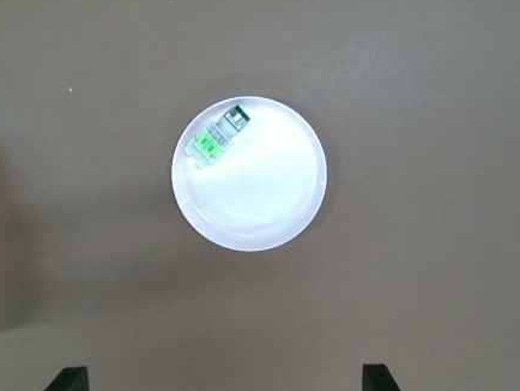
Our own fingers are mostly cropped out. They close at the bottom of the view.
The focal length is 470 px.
In this image, how far are the gripper's fingertips from the pink plate seen at (266, 197)? Round it. Reply in plain English.
The pink plate seen at (266, 197) is 16 in away.

